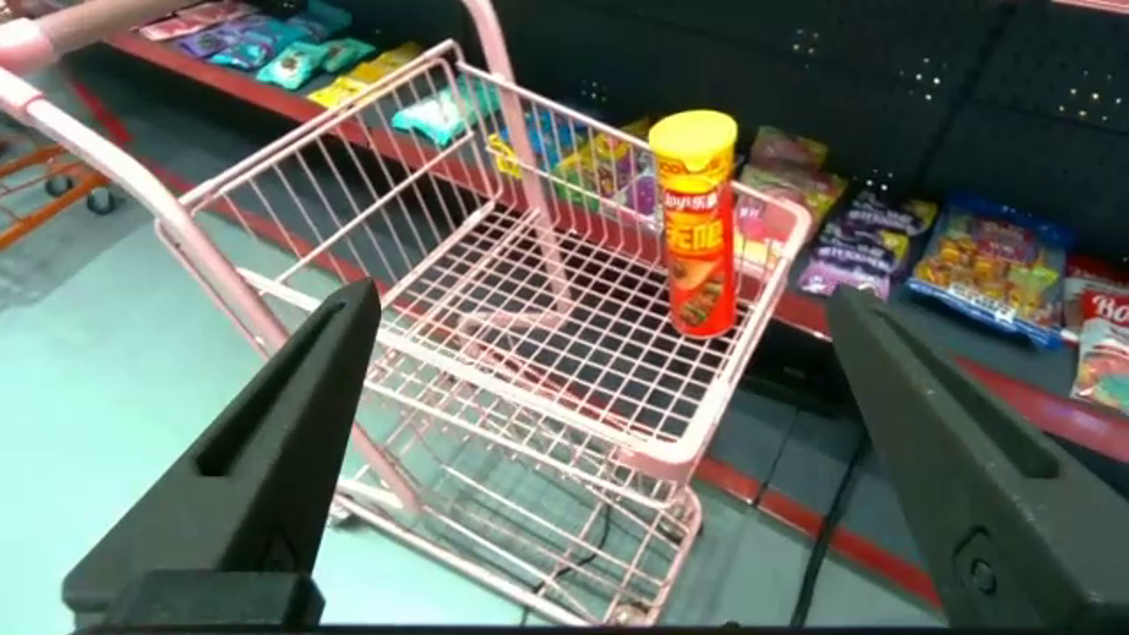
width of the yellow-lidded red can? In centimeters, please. Approx. 5.8 cm.
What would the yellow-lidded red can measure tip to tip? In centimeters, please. Approx. 20.9 cm.
